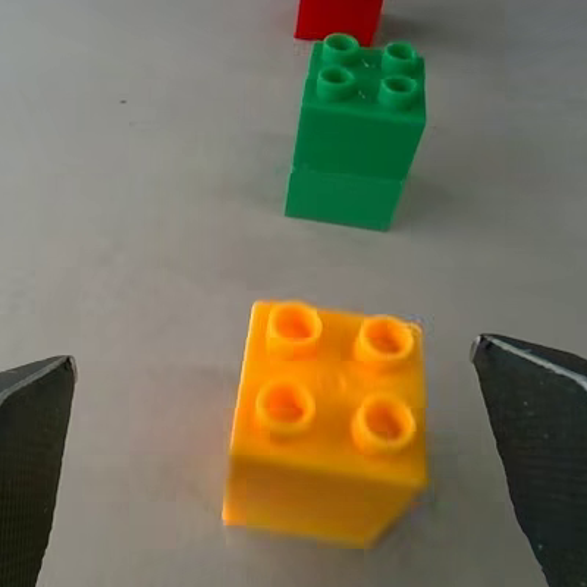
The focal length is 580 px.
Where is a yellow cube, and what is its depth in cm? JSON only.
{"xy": [329, 421], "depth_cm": 9.7}
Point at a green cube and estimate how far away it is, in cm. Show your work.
Location: (361, 124)
Endpoints: (355, 173), (372, 48)
Span in pixels = sqrt((372 - 355)**2 + (173 - 48)**2) = 126 px
Physical span ~ 3.4 cm
Depth = focal length * physical span / span in pixels = 580 * 3.4 / 126 = 15.7 cm
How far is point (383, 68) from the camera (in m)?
0.153
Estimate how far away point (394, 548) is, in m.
0.115
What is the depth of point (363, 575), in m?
0.112
